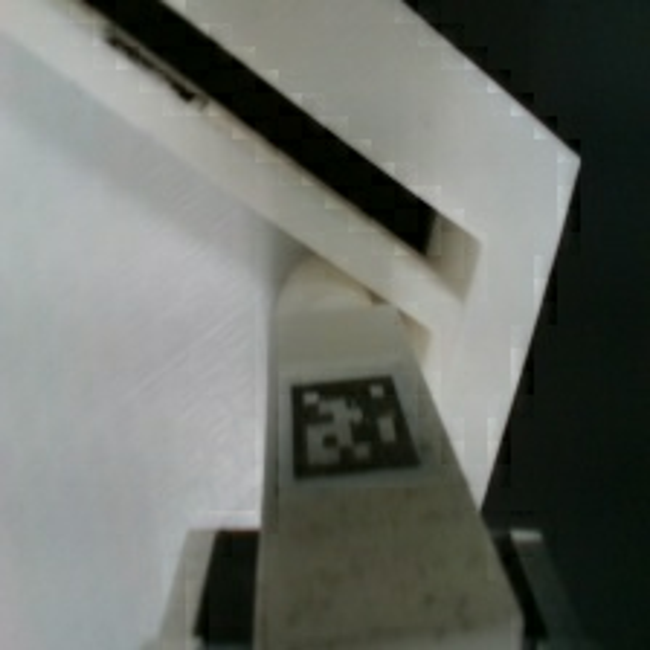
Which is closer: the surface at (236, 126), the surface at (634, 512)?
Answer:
surface at (236, 126)
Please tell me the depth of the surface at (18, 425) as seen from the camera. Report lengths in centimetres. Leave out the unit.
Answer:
13.2
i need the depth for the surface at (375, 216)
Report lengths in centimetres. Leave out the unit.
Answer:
13.0
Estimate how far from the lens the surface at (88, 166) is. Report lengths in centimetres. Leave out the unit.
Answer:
12.2
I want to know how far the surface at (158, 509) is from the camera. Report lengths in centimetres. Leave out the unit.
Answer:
14.3
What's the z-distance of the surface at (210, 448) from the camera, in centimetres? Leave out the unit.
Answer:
14.2
